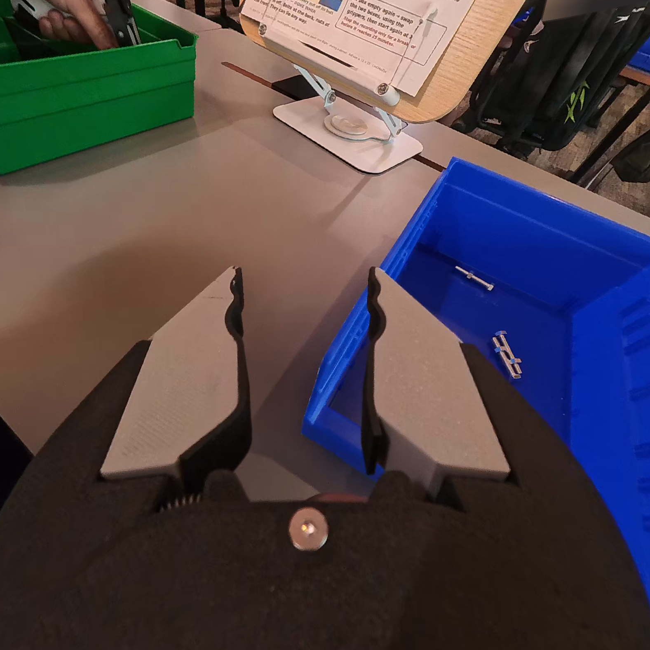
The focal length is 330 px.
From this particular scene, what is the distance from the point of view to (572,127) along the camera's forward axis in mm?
1568

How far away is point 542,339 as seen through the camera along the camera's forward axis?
0.354m

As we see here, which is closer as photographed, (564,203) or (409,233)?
(409,233)

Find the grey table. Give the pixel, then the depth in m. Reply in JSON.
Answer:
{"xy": [125, 231], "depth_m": 0.323}

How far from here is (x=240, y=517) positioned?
52mm

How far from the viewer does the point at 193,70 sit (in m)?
0.416

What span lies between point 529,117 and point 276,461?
1.949m

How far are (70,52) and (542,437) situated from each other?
0.667 metres

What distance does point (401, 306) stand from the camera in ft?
0.358

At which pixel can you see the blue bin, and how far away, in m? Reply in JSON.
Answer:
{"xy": [618, 397], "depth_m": 0.274}

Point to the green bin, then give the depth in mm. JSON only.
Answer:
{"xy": [73, 106], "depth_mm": 334}

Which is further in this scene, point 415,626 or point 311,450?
point 311,450

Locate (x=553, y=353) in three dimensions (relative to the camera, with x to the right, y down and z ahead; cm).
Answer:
(22.3, 2.6, 34.5)

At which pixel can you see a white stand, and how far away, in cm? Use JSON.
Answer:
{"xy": [360, 136], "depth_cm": 52.1}

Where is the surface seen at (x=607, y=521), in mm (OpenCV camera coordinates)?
(46, 32, 60)

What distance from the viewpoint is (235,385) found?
7.9 cm

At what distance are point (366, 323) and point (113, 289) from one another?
0.225 meters

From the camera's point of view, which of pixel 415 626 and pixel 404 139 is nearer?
pixel 415 626

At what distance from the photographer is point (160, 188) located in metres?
0.369

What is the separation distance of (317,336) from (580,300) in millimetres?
287

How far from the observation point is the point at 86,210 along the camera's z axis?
328mm
